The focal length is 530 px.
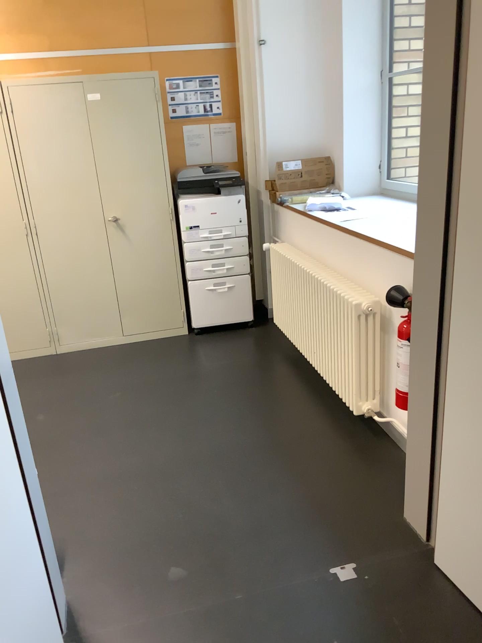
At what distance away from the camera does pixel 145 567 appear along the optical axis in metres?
1.95

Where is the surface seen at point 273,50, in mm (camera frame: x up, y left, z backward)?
(1912, -244, -3863)

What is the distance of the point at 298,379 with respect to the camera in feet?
10.9

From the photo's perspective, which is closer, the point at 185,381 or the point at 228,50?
the point at 185,381

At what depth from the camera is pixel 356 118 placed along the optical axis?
3822 mm

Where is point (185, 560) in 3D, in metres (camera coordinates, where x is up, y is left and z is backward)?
(-0.91, 0.20, -1.98)

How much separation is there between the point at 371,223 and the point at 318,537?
1.66 meters

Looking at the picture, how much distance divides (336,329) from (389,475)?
30.5 inches

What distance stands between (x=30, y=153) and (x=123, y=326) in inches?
54.2

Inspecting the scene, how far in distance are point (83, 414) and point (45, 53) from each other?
262 cm

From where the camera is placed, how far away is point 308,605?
176 cm

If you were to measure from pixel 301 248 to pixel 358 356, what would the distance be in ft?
3.79

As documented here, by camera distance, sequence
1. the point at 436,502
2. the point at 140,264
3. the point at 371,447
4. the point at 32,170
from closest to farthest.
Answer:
the point at 436,502 < the point at 371,447 < the point at 32,170 < the point at 140,264

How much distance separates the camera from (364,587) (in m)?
1.80

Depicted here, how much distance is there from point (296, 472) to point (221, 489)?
354 millimetres

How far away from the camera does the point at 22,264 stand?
12.4 ft

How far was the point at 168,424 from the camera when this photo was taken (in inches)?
115

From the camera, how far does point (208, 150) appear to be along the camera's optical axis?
4.33 meters

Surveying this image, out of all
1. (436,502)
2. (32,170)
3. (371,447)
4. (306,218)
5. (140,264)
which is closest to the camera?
(436,502)

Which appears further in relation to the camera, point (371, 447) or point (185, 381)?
point (185, 381)

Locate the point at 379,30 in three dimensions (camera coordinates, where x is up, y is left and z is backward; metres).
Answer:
(1.93, -0.94, -3.62)

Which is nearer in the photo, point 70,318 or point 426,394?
point 426,394

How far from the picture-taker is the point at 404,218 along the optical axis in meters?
2.97
